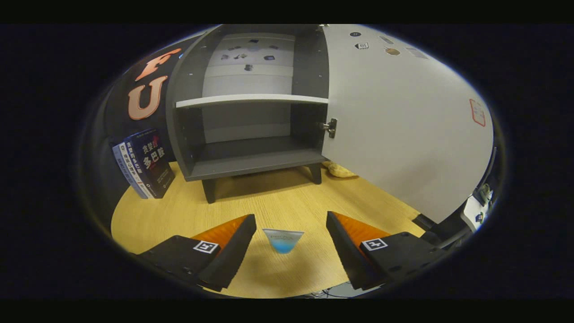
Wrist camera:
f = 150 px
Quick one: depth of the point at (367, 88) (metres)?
Roughly 0.243 m.

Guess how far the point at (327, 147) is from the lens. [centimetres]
Estimated at 43.9 cm.

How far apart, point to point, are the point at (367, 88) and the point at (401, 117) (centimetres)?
About 10.7 cm.

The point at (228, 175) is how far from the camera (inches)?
About 13.7 in from the camera.

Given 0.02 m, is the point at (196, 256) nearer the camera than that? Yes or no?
No

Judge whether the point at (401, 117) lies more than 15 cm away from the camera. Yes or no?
Yes

